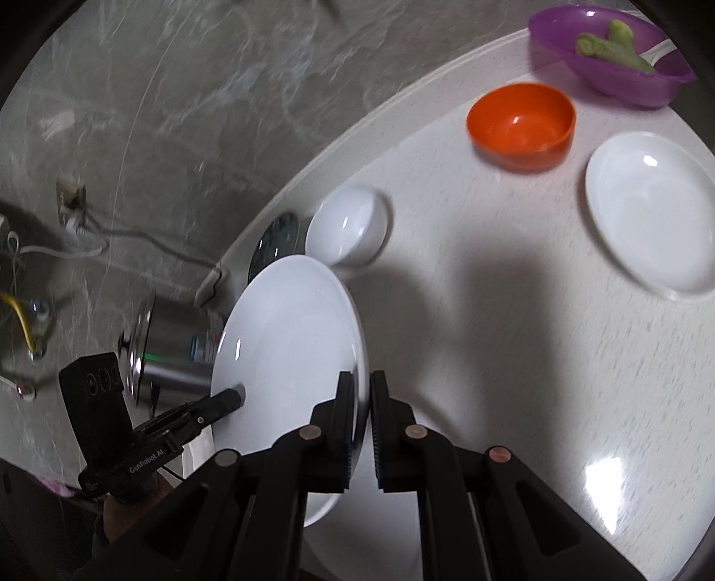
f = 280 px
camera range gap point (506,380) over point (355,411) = 5.6 cm
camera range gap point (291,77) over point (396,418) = 13.9 cm
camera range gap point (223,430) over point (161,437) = 5.5 cm
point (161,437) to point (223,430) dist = 6.2 cm
